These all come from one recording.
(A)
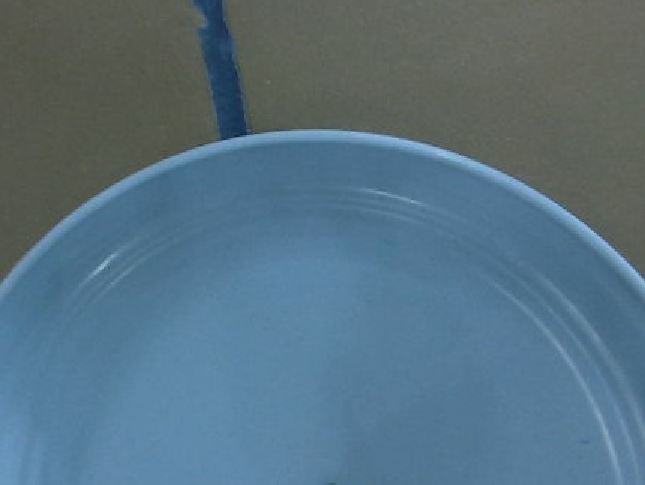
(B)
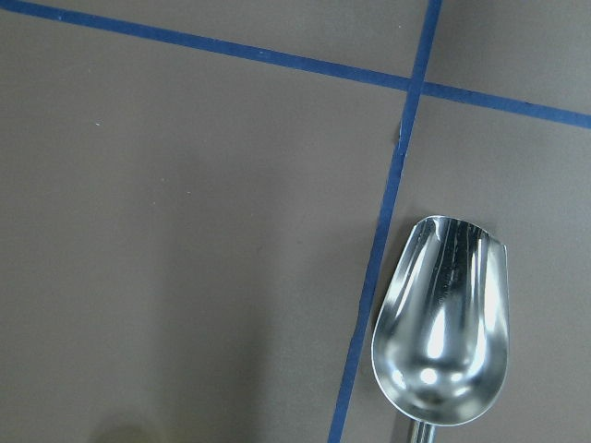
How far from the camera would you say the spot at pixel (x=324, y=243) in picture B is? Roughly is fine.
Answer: about 0.34 m
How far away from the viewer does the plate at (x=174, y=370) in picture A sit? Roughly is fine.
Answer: about 0.19 m
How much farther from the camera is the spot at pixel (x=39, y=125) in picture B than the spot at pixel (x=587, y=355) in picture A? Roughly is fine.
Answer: 0.16 m
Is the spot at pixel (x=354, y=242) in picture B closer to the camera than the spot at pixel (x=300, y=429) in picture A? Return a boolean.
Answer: false
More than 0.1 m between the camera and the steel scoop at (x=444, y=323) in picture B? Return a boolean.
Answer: true
